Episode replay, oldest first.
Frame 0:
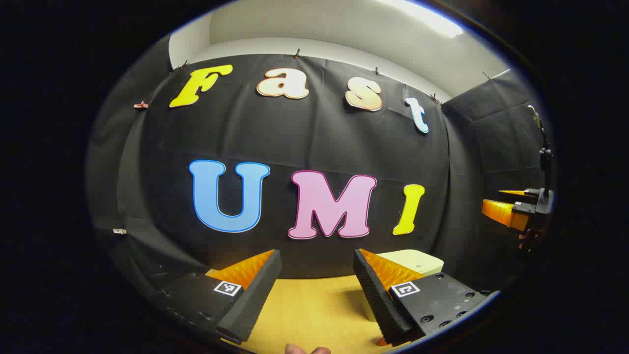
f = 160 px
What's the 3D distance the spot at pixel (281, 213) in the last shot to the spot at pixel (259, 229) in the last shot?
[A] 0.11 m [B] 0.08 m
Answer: A
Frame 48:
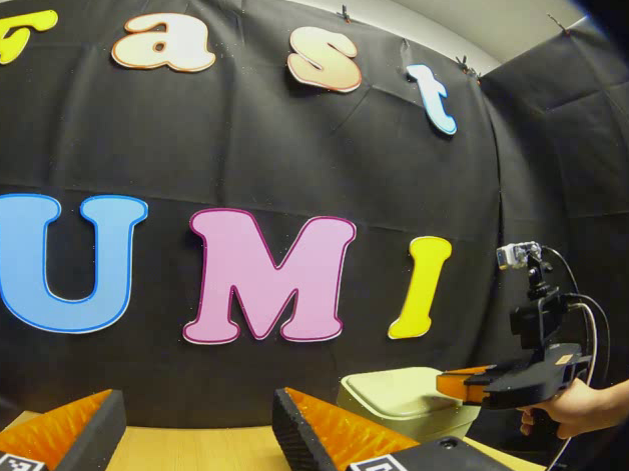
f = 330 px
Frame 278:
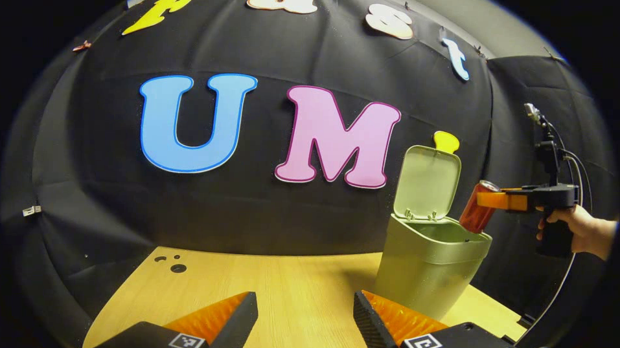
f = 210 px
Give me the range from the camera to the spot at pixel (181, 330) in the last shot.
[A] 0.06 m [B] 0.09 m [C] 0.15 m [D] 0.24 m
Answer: A
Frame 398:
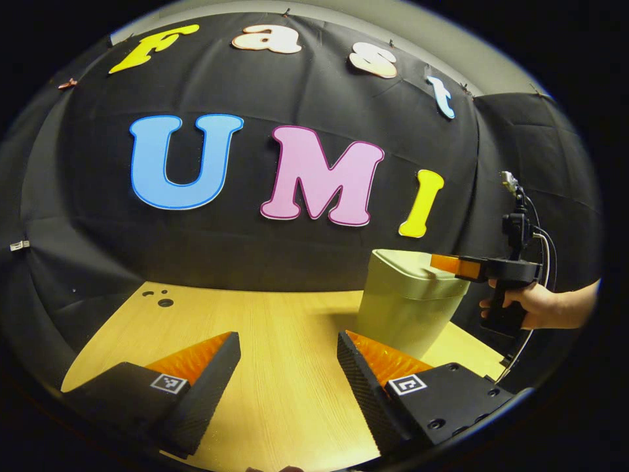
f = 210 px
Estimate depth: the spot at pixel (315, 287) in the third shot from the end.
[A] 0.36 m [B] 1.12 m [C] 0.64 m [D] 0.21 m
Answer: C
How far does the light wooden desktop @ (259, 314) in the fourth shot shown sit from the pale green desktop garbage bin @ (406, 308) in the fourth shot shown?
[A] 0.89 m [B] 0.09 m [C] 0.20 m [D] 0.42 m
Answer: D
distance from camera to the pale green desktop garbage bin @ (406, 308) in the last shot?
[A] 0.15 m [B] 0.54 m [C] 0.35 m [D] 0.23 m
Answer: C
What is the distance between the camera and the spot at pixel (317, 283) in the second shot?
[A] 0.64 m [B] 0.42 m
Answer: A
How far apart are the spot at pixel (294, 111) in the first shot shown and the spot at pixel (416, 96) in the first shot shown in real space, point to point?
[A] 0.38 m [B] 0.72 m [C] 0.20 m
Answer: B
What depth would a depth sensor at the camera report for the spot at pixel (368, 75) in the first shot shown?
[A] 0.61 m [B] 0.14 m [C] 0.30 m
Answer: A
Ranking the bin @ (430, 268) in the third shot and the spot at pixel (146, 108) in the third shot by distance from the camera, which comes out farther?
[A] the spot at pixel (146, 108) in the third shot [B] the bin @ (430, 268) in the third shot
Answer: A
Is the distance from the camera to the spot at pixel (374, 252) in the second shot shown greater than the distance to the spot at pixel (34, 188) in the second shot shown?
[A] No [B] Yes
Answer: B
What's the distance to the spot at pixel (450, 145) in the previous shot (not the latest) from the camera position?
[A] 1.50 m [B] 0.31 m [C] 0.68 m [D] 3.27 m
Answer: C
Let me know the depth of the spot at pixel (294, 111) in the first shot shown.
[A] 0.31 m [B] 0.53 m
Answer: B
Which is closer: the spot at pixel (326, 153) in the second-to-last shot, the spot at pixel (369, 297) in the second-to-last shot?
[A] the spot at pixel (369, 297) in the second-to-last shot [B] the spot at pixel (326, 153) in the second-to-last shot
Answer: A
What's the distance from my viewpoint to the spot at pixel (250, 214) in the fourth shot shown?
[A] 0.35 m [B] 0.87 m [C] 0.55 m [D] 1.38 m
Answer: C
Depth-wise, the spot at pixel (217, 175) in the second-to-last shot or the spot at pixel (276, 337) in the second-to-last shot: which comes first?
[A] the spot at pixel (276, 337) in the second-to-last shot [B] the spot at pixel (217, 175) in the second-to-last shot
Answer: A
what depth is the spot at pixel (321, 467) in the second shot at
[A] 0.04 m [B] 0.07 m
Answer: B
